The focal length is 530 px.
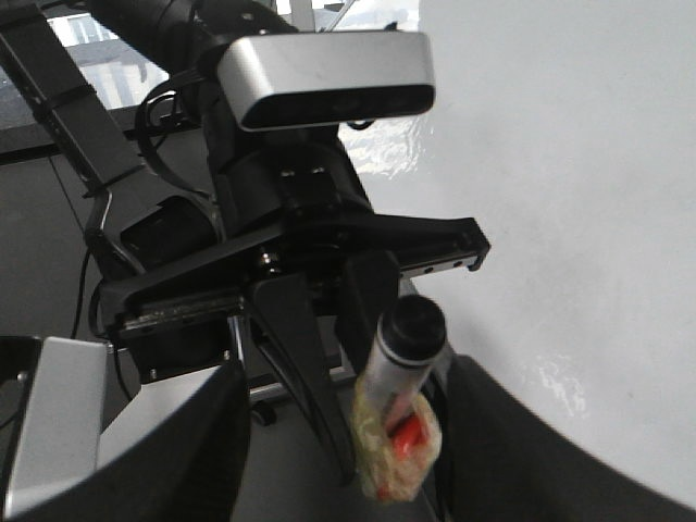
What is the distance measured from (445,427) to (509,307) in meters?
0.092

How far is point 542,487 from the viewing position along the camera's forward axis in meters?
0.067

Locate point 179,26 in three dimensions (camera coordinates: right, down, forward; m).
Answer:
(-0.088, -0.114, 0.275)

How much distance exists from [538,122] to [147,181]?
12.54 inches

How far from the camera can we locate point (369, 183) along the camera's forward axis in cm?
54.9

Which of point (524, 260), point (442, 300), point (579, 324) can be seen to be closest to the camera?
point (579, 324)

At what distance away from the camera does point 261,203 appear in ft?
0.686

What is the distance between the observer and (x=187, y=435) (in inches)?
3.23

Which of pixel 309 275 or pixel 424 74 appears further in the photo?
pixel 309 275

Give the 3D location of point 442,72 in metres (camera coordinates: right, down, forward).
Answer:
(0.091, -0.179, 0.539)

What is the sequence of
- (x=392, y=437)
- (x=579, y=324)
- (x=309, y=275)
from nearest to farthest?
(x=392, y=437), (x=309, y=275), (x=579, y=324)

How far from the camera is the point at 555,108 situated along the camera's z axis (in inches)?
15.55

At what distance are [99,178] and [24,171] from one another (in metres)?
0.697

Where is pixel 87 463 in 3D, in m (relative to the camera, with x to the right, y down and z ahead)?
(-0.082, 0.066, 0.166)

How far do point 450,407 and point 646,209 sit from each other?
0.249 meters

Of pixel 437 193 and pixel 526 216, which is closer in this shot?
pixel 526 216

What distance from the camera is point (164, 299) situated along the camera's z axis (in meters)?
0.207

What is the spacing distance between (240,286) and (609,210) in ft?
0.761

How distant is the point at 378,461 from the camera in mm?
156

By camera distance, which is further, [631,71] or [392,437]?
[631,71]

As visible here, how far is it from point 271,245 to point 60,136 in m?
0.311

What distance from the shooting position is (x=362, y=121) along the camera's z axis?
19.9 cm

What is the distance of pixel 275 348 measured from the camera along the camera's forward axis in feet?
0.651
